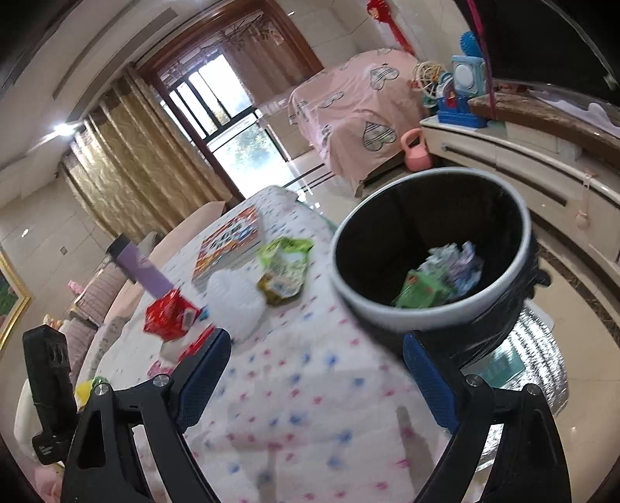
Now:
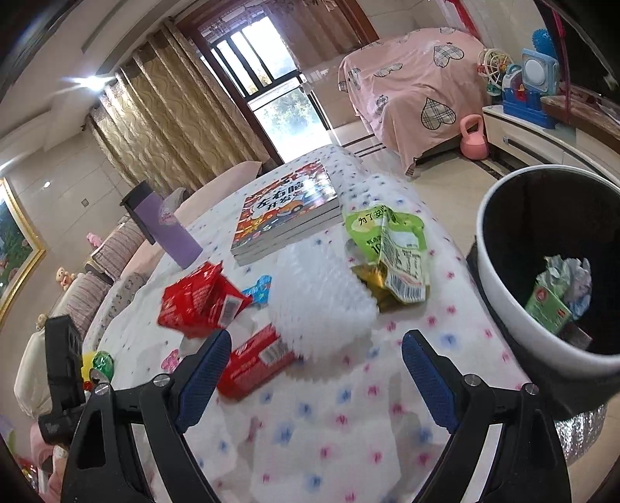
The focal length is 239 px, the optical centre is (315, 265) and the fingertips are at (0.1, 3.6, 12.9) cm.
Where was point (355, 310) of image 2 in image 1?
[250, 307]
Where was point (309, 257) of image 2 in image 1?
[228, 279]
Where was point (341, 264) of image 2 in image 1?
[246, 279]
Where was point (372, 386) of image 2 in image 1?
[266, 350]
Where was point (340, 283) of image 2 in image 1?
[242, 291]
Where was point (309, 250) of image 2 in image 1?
[228, 274]
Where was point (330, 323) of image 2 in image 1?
[239, 317]
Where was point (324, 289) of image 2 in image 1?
[233, 297]
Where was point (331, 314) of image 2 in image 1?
[238, 312]
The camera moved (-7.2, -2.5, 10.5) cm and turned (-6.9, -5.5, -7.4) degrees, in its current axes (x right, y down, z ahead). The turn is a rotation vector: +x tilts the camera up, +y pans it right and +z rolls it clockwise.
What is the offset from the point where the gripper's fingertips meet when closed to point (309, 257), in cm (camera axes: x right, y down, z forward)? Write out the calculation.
Same point in image 1: (228, 279)
Lens distortion: too large to triangulate
Depth ≈ 16.0 cm
Right of the camera = (x − centre x) × depth / focal length = (309 − 315) × 16.0 / 239 = -0.4 cm
Down from the camera = (y − centre y) × depth / focal length = (257 − 265) × 16.0 / 239 = -0.5 cm
Offset = (right, down, depth) − fingertips = (-0.4, -0.5, 16.0) − (0.1, 3.6, 12.9) = (-0.5, -4.1, 3.1) cm
Between the fingers? no
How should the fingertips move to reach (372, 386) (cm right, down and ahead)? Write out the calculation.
Same point in image 1: (266, 350)
Lens distortion: too large to triangulate
Depth ≈ 13.7 cm
Right of the camera ≈ 3.7 cm
Down from the camera ≈ 7.8 cm
Offset = (right, down, depth) − fingertips = (3.7, 7.8, 13.7) − (0.1, 3.6, 12.9) = (3.6, 4.2, 0.8) cm
Between the fingers? no
